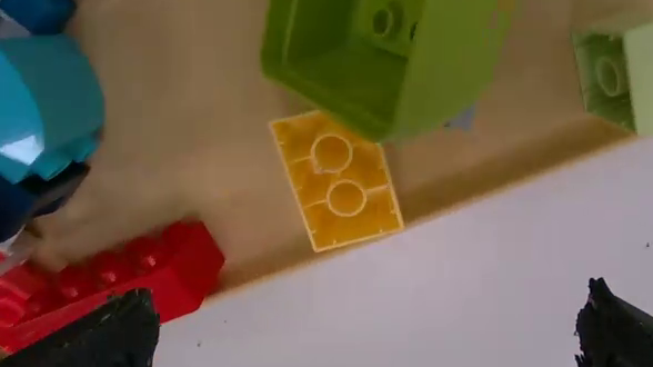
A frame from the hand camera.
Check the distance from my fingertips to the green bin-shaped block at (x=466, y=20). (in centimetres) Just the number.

6.9

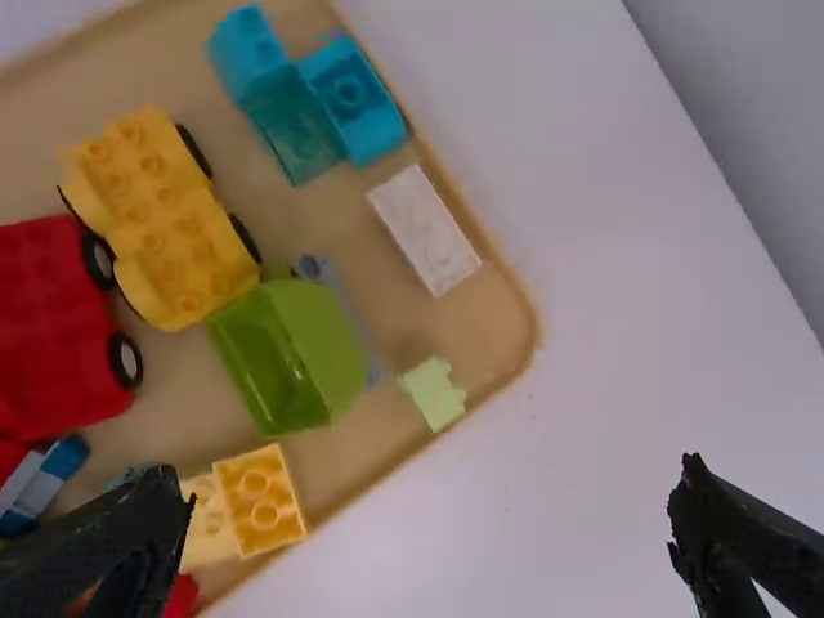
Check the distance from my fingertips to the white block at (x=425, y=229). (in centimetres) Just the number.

19.1

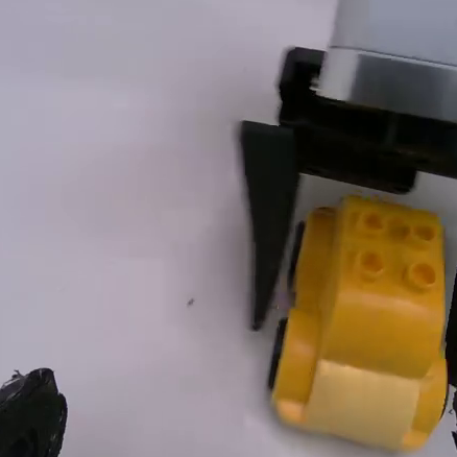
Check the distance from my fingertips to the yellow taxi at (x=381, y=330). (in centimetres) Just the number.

4.5

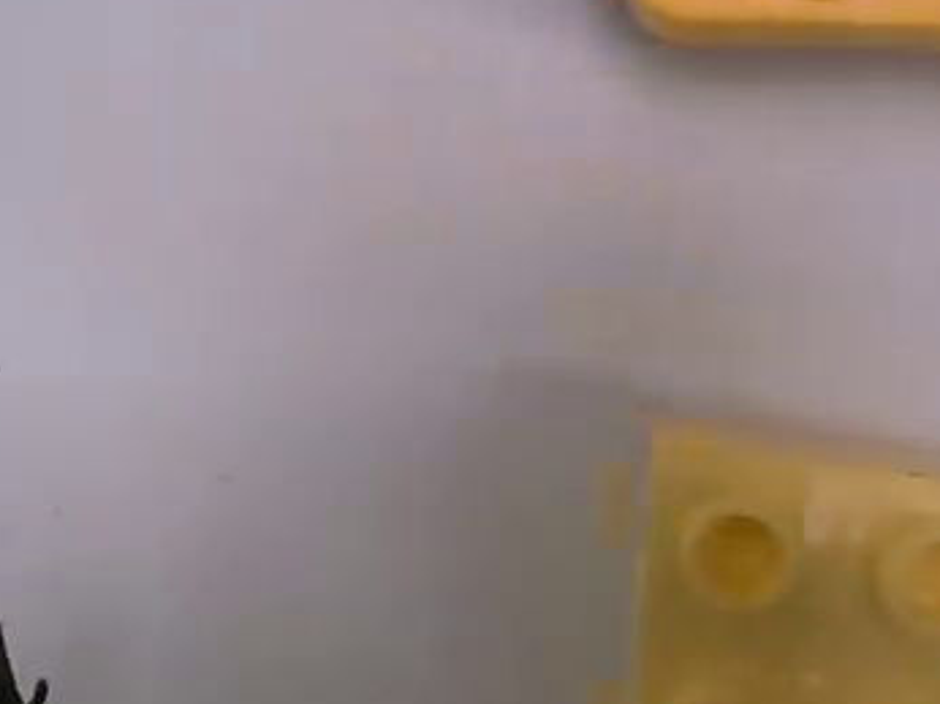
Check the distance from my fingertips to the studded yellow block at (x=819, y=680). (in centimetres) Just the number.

2.5

